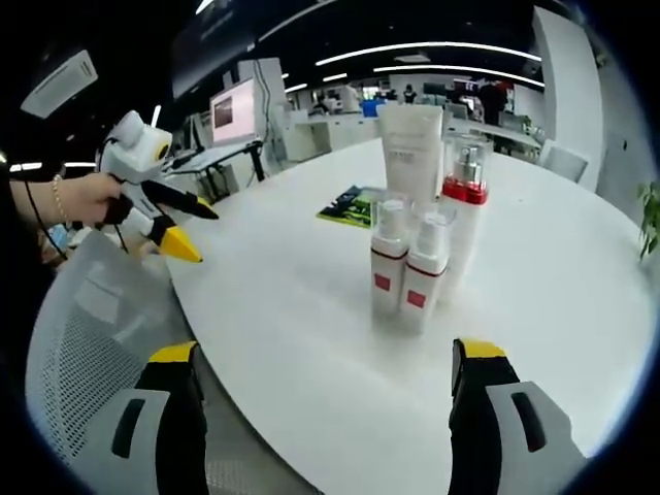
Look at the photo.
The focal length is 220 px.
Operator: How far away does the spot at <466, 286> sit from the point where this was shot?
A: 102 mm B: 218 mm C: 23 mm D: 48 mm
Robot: B
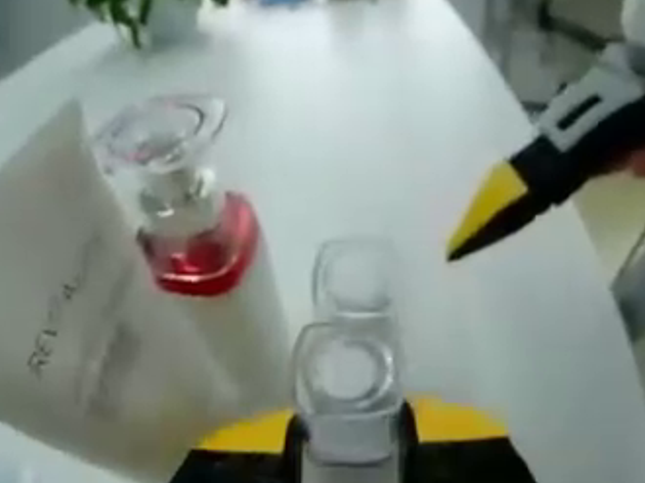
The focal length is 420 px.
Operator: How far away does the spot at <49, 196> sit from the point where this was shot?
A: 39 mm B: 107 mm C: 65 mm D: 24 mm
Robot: C
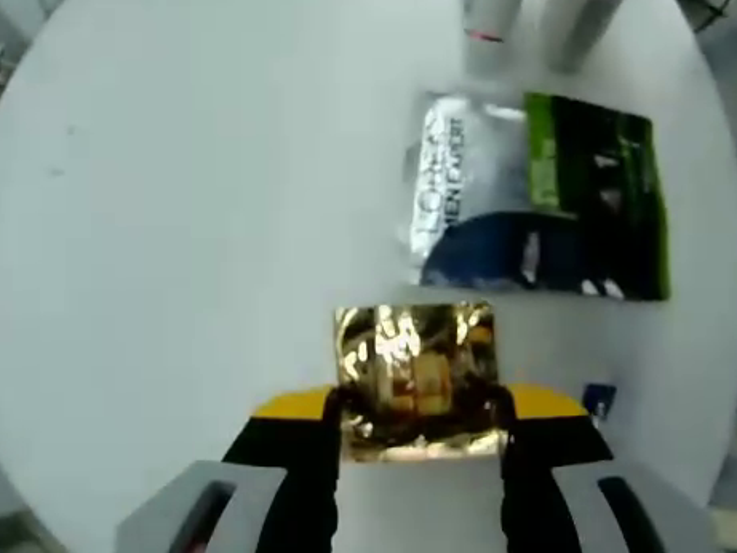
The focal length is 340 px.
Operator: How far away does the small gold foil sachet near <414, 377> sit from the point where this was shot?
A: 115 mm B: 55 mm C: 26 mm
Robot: A
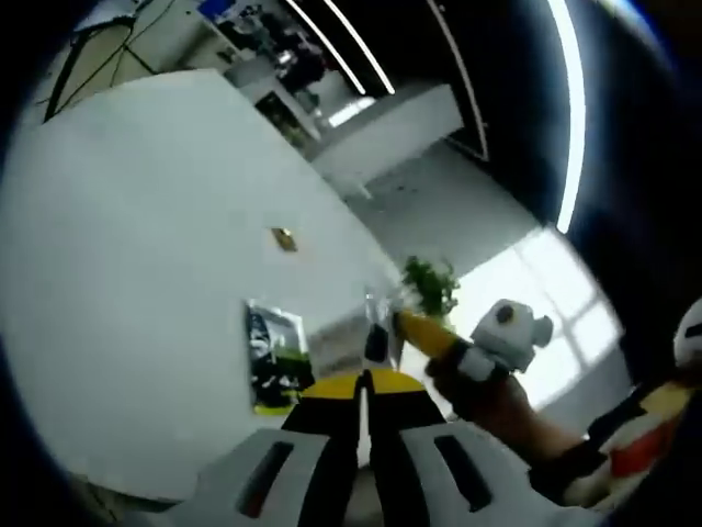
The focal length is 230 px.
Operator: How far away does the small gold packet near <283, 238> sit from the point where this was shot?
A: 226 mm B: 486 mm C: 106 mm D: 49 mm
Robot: B
